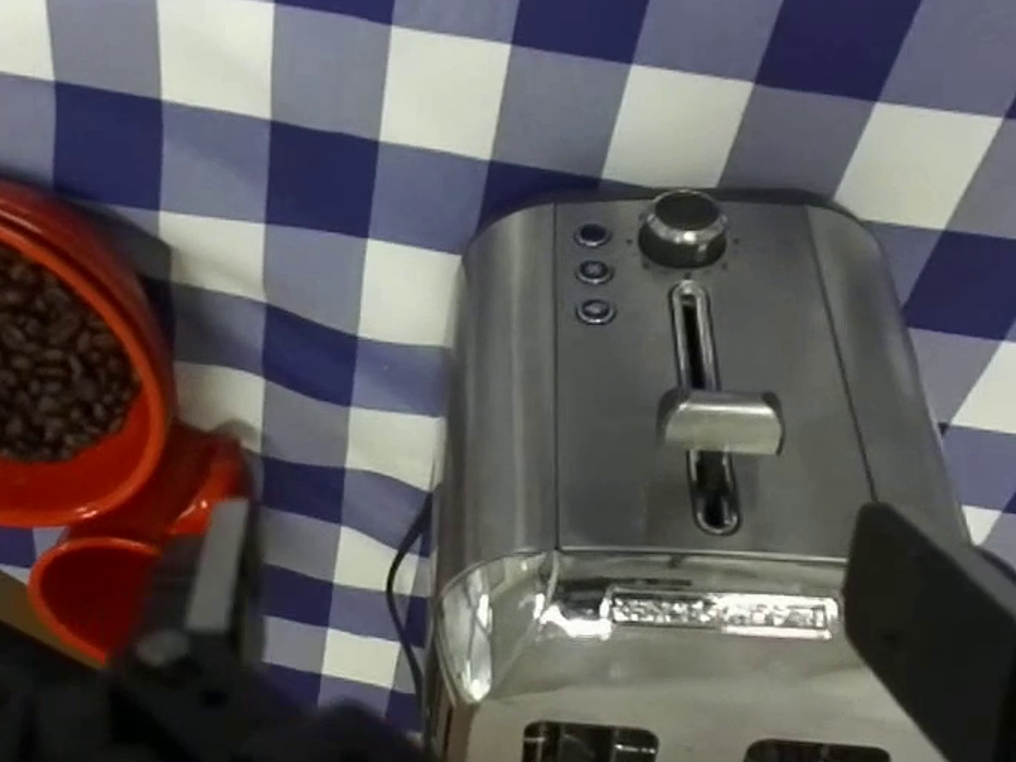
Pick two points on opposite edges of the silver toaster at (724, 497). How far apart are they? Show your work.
Actual size: about 13.7 cm
Edges: (438, 489), (955, 505)
Size in pixels = sqrt((955 - 438)^2 + (505 - 489)^2) = 517 px
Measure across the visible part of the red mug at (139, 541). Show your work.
Actual size: about 12.2 cm
Edges: (53, 633), (234, 442)
Size in pixels = sqrt((234 - 53)^2 + (633 - 442)^2) = 263 px
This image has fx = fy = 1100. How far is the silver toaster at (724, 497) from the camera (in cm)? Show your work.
Depth = focal length * actual size / size in pixels = 1100 * 13.7 / 517 = 29.1 cm
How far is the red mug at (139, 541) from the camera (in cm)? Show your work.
Depth = focal length * actual size / size in pixels = 1100 * 12.2 / 263 = 51.0 cm
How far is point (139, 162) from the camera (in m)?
0.415
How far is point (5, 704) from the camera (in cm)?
10.6
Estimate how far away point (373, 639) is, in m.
0.597
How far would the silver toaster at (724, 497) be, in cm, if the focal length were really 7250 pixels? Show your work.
Depth = focal length * actual size / size in pixels = 7250 * 13.7 / 517 = 192.1 cm
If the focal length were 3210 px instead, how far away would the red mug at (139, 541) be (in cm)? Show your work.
Depth = focal length * actual size / size in pixels = 3210 * 12.2 / 263 = 148.9 cm
